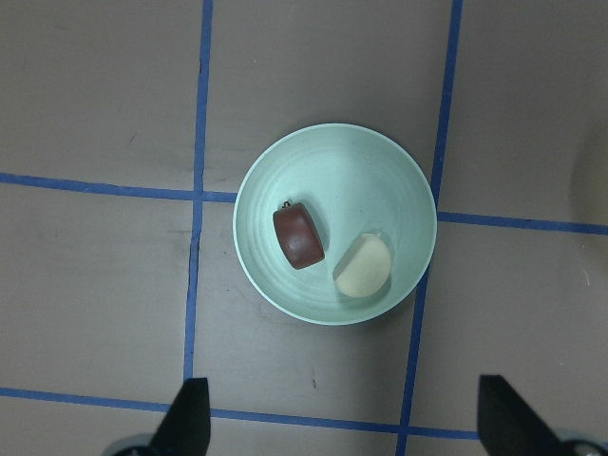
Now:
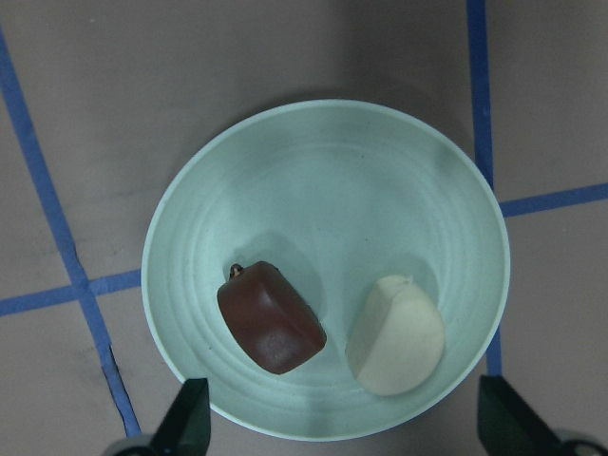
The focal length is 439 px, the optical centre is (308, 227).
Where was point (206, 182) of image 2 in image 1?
[286, 153]
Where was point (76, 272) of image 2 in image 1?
[198, 184]
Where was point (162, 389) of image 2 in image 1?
[218, 269]
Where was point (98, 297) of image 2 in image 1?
[204, 202]
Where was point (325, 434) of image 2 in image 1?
[307, 318]
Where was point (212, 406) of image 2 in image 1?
[250, 278]
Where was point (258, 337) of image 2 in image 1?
[292, 237]
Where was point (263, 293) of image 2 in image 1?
[300, 217]
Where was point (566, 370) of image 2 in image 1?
[461, 330]
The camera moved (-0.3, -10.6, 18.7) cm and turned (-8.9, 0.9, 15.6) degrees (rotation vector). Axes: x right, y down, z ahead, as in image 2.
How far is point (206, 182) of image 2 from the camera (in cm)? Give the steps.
In image 1: (286, 153)
Lens distortion: small
Without the rotation = (286, 153) rotated by (8.9, -0.9, -15.6) degrees = (249, 91)
Parallax in y = 91 - 182 = -91 px
Pixels from centre = 91 - 227 = -136 px
Depth = (focal length × move down - pixels from centre × move ahead) / parallax = (439 × (-10.6) - (-136) × 18.7) / (-91) = (-4653.4 - (-2543.2)) / (-91) = -2110.2 / (-91) = 23.2 cm
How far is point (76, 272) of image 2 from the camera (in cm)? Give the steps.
In image 1: (198, 184)
Lens distortion: small
Without the rotation = (198, 184) rotated by (8.9, -0.9, -15.6) degrees = (171, 147)
Parallax in y = 147 - 272 = -125 px
Pixels from centre = 147 - 227 = -80 px
Depth = (focal length × move down - pixels from centre × move ahead) / parallax = (439 × (-10.6) - (-80) × 18.7) / (-125) = (-4653.4 - (-1496)) / (-125) = -3157.4 / (-125) = 25.3 cm
